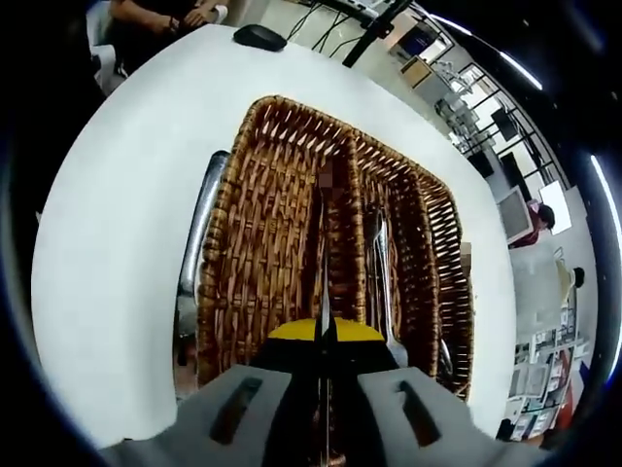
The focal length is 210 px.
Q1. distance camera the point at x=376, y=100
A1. Its depth is about 34.4cm.

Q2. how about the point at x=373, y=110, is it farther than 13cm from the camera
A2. yes

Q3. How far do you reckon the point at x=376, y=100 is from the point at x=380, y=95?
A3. ~4.7cm

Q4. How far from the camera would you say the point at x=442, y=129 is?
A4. That's 349.3cm.

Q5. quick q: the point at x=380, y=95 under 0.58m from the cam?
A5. yes

